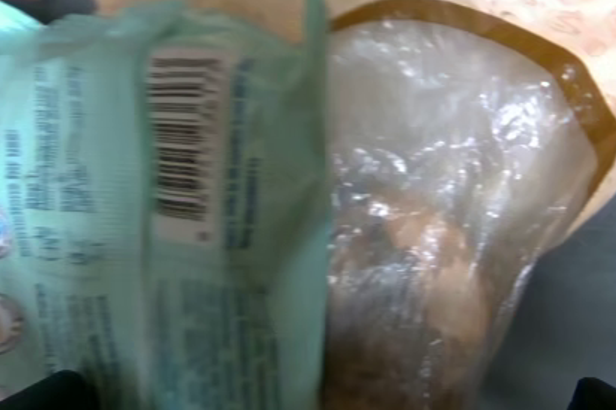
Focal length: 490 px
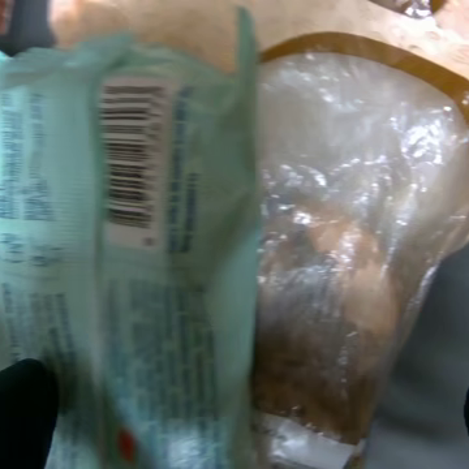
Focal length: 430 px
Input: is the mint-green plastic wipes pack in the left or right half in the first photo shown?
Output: left
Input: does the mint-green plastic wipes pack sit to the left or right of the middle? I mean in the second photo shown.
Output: left
